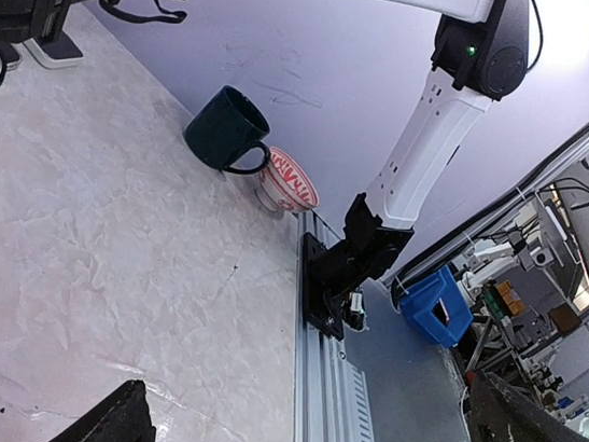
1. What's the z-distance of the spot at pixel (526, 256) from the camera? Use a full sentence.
The depth of the spot at pixel (526, 256) is 78.1 cm.
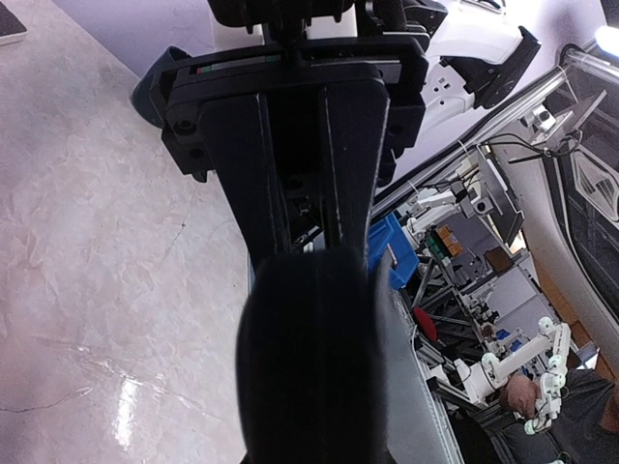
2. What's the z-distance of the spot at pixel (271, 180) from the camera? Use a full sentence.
The depth of the spot at pixel (271, 180) is 9.3 cm.
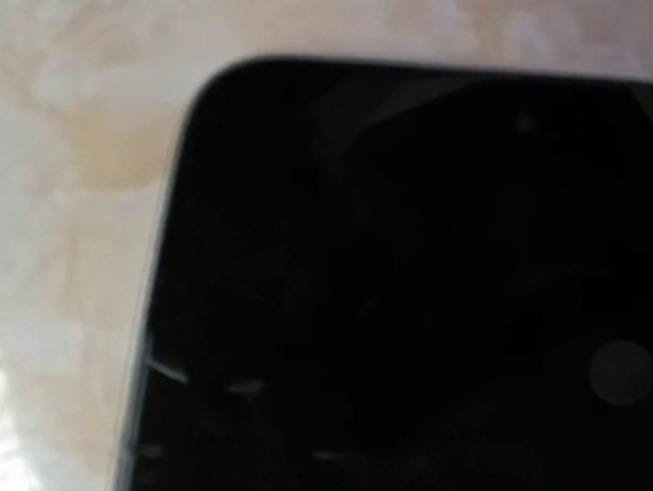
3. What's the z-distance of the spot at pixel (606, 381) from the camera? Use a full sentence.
The depth of the spot at pixel (606, 381) is 10.4 cm.
